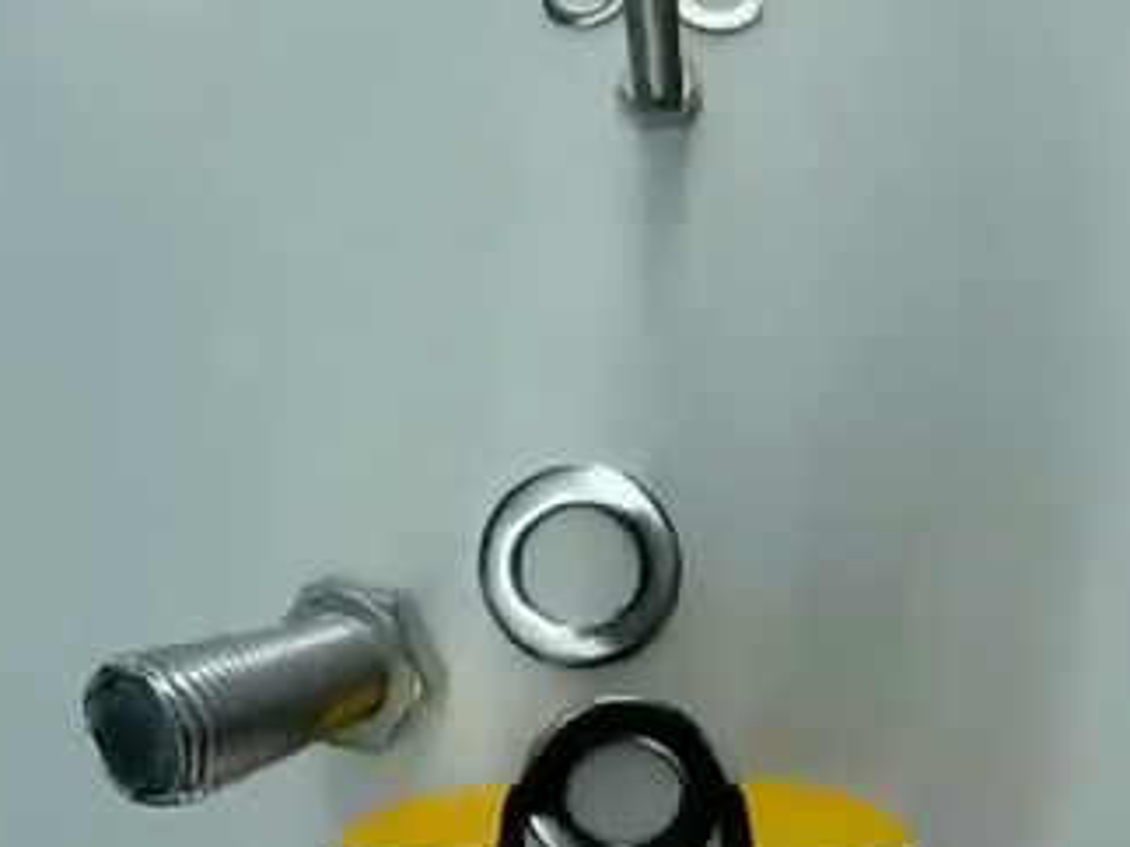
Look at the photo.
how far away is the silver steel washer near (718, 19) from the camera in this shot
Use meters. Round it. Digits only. 0.14
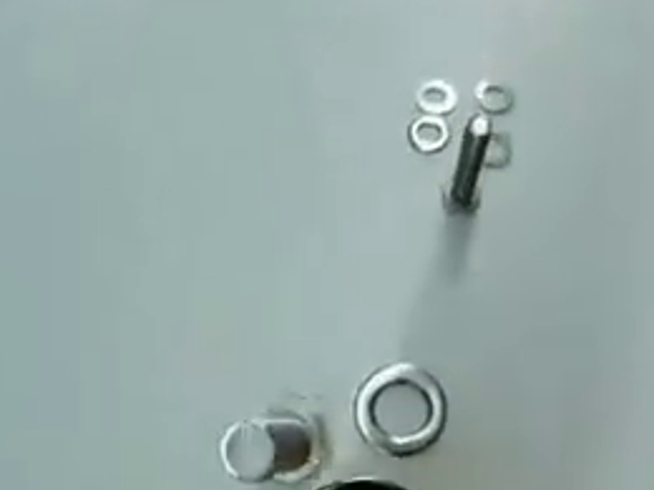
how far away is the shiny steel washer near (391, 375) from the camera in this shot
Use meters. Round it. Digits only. 0.21
